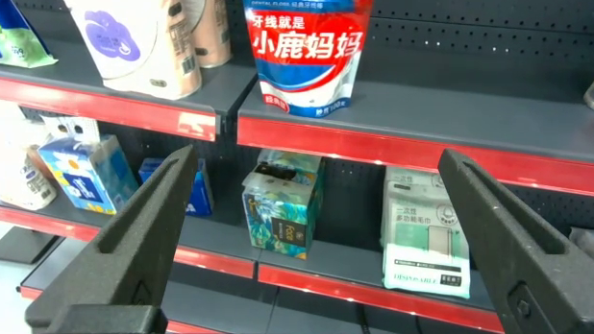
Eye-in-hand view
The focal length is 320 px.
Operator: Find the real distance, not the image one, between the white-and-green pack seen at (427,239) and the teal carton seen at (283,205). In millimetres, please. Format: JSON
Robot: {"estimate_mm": 320}
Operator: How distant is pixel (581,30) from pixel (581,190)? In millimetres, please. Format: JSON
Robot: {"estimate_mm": 344}
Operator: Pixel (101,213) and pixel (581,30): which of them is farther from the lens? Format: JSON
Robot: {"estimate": "pixel (101,213)"}
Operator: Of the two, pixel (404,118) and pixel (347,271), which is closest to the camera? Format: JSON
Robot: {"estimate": "pixel (404,118)"}
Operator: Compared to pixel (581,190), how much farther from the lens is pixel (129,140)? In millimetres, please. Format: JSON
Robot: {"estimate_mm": 445}
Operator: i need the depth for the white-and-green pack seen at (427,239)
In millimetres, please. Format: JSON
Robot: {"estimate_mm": 666}
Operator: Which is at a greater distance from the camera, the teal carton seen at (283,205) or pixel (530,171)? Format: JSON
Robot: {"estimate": "teal carton seen at (283,205)"}
